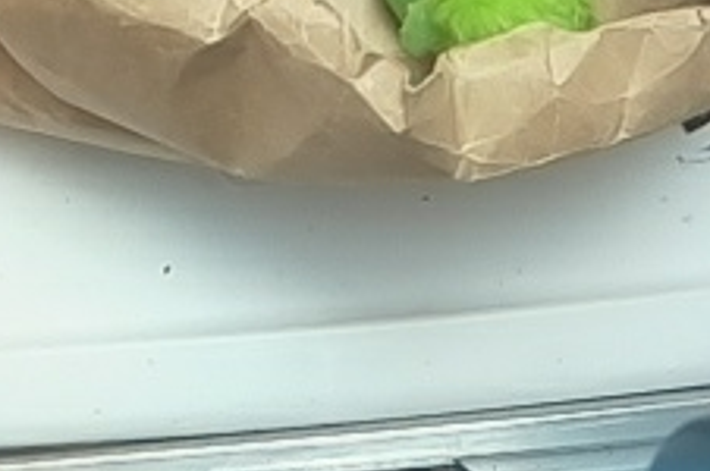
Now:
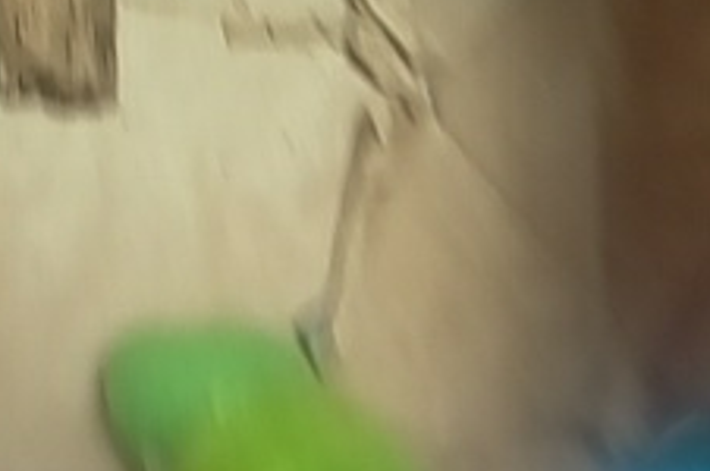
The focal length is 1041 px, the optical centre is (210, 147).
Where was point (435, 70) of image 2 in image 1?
out of view
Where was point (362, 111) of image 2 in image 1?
out of view
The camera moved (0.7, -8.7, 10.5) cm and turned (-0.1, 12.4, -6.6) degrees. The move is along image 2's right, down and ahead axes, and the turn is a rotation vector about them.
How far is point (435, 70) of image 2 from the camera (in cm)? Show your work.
Match in image 1: out of view, so can't triangulate
Depth by eye ≈ 21.2 cm
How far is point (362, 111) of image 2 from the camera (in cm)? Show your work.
Match in image 1: out of view, so can't triangulate
Depth by eye ≈ 20.9 cm
